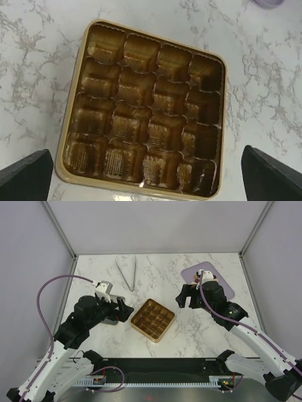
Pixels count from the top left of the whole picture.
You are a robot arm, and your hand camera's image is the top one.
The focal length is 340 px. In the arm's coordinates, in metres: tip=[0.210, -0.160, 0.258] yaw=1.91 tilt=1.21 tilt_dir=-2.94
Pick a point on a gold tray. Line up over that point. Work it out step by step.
Gold tray: pixel (142, 114)
Where the gripper would land: (73, 197)
Offset right in the image ≈ 0.071 m
Offset up in the image ≈ 0.095 m
Image right, in the arm's axes = (cos(yaw), sin(yaw)) = (cos(1.91), sin(1.91)) = (-0.333, 0.943)
Image up, in the arm's axes = (-sin(yaw), cos(yaw)) = (-0.943, -0.333)
Move = offset right * image right + offset up * image up = 0.071 * (-0.333, 0.943) + 0.095 * (-0.943, -0.333) = (-0.113, 0.035) m
New position = tip + move = (0.210, -0.160) + (-0.113, 0.035) = (0.097, -0.125) m
Length of the move = sqrt((-0.113)^2 + 0.035^2) = 0.118 m
Lined up already (within 0.02 m)? 0.118 >= 0.02, so no
